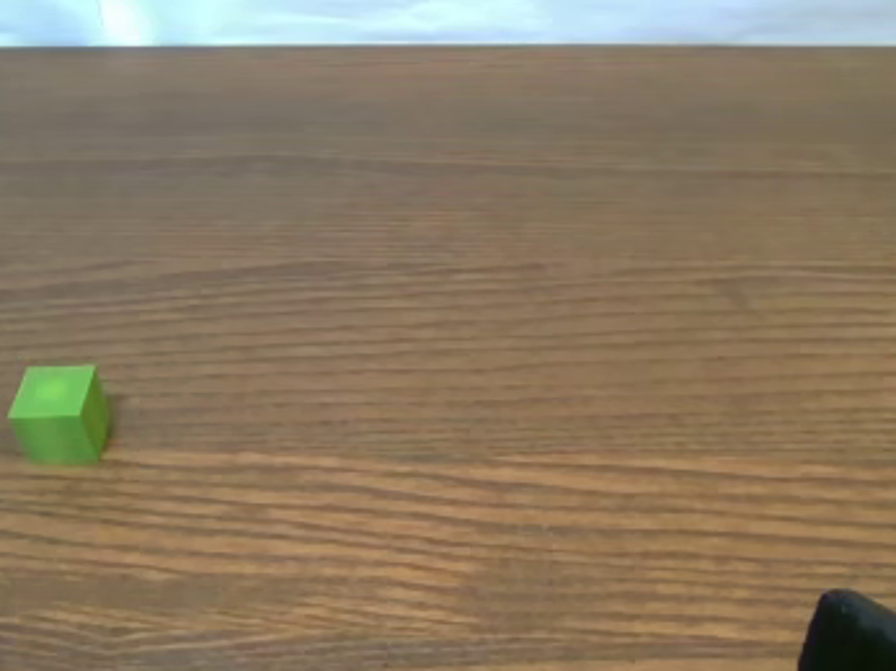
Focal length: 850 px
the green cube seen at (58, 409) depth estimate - 30.9 cm.
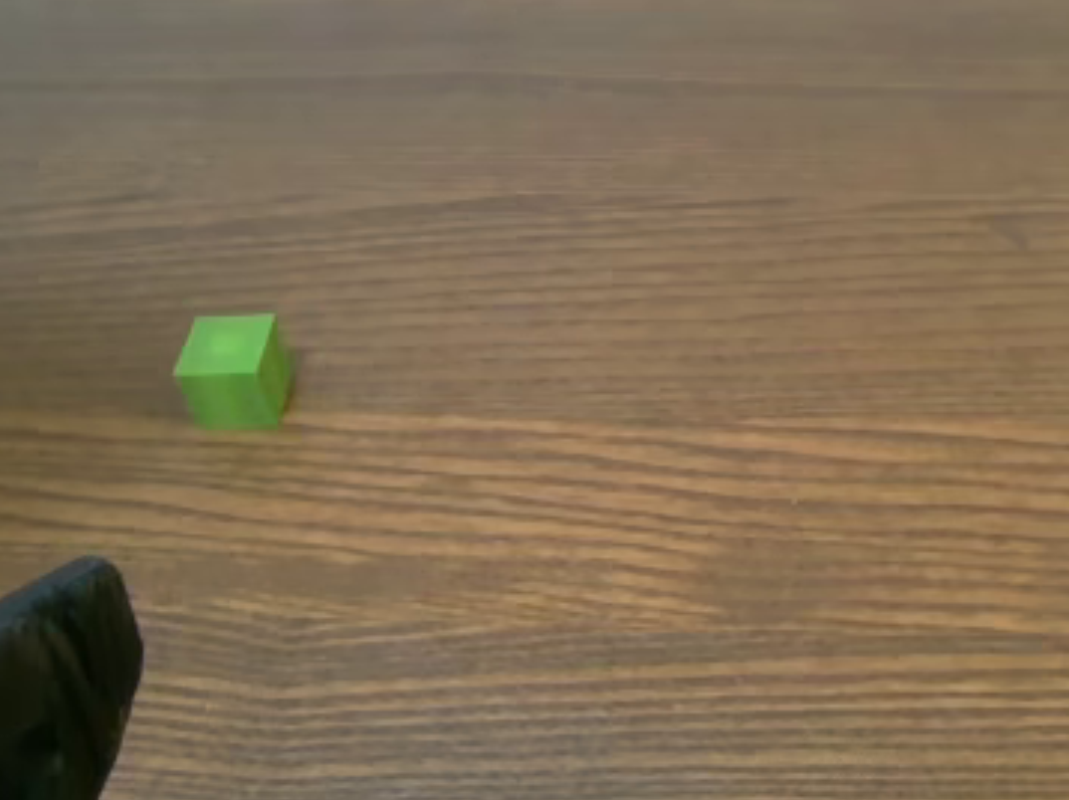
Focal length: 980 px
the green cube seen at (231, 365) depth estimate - 30.9 cm.
